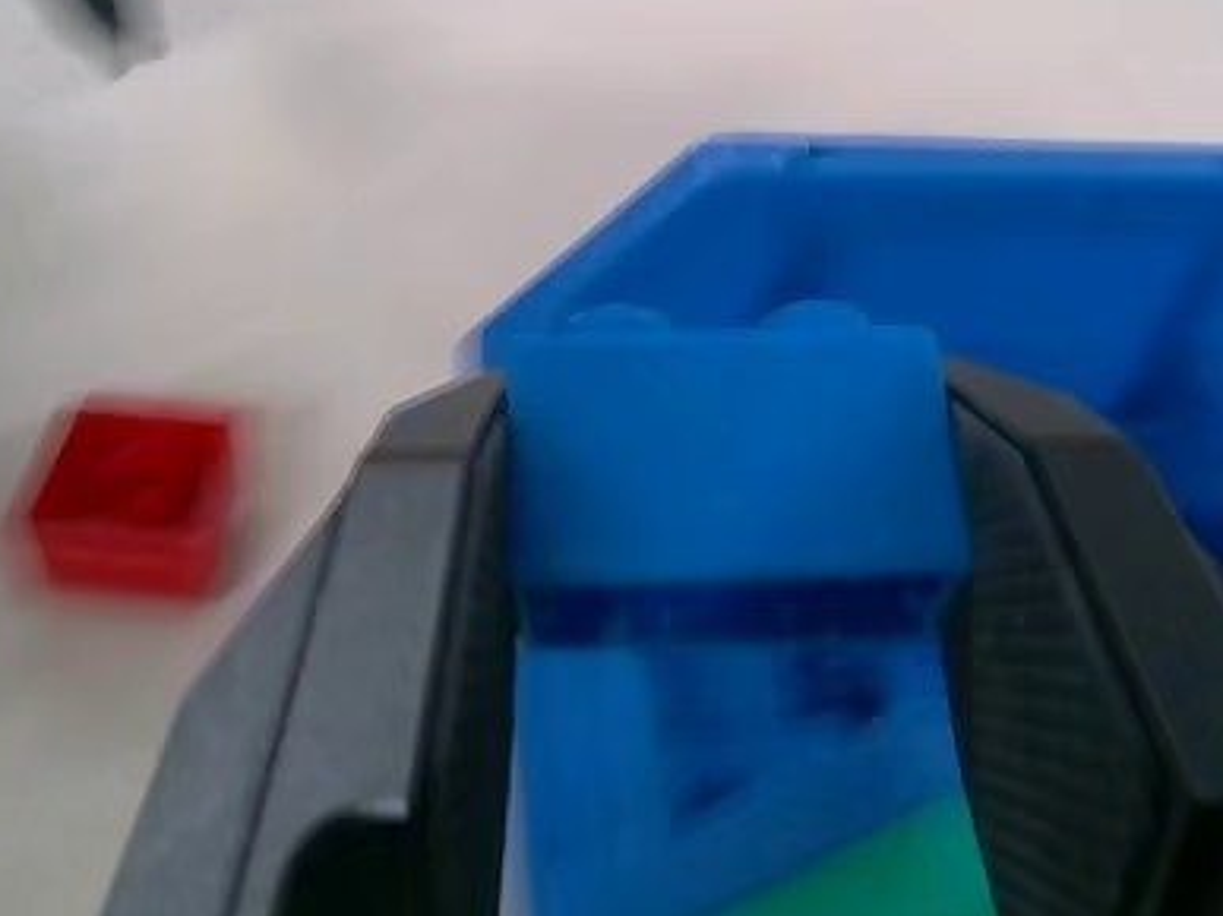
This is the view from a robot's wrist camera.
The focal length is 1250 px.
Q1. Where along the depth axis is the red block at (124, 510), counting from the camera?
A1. approx. 0.225 metres

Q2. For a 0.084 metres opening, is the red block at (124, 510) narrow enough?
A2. yes

